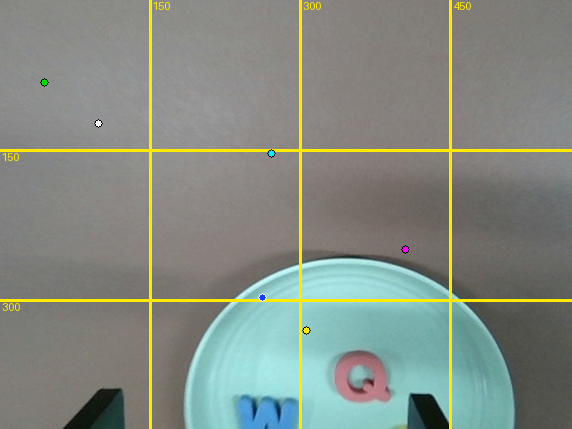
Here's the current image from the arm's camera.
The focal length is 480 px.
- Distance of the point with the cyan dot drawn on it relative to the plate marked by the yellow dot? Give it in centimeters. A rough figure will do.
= 11
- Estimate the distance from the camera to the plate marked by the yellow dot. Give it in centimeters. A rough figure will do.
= 31
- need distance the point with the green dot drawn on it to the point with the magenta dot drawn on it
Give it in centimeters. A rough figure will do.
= 25
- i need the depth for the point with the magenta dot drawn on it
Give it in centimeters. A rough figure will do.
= 30
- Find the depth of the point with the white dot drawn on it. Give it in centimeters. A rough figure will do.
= 31
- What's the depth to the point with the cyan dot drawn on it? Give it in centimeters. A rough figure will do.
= 30
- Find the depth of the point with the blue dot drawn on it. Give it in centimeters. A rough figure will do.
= 30
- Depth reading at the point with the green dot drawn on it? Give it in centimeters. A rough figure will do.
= 31
